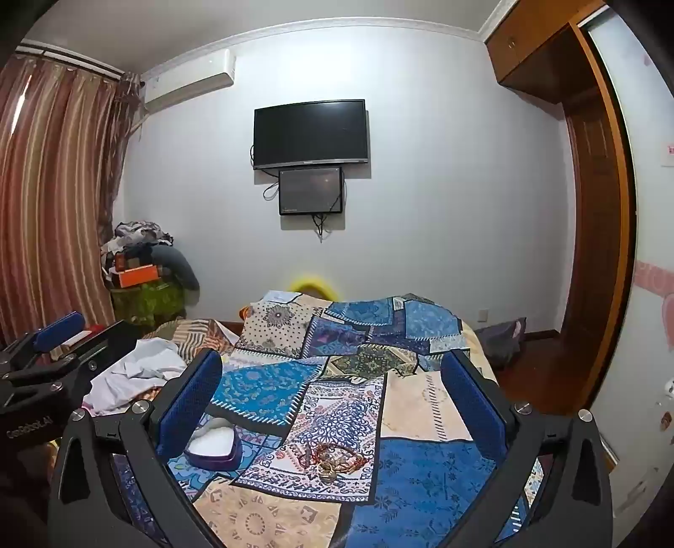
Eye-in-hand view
Looking at this photo, what's the depth of the box at [212, 444]? Measure in cm. Number only. -> 32
From where the camera stands, is the spot at [322, 310] or the spot at [440, 191] closer? -> spot at [322, 310]
Which is closest to the camera between the spot at [410, 165] and the spot at [203, 305]? -> spot at [410, 165]
Q: distance between the box at [212, 444] and the spot at [203, 305]? Measure in cm. Number only. -> 171
What's the distance to the spot at [376, 484] from the camera position? Measure in cm. Number only. -> 23
